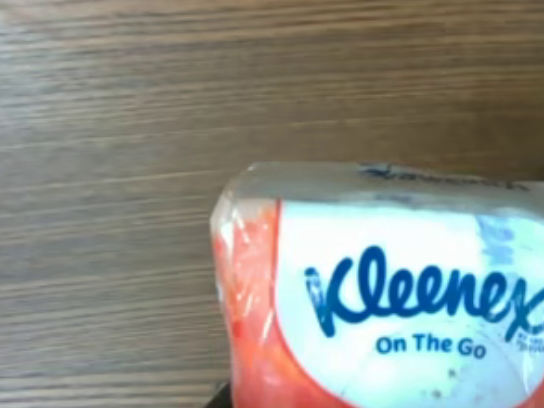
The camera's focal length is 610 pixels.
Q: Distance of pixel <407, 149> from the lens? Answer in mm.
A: Close to 216 mm.
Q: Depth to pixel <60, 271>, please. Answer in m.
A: About 0.238 m from the camera.
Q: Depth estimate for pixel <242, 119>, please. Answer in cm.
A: Its depth is about 22.0 cm.
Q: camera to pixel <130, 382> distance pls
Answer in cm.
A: Around 24.5 cm.
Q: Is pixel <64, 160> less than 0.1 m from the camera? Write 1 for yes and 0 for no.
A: 0
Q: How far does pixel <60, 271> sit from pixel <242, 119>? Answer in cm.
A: approx 8.7 cm
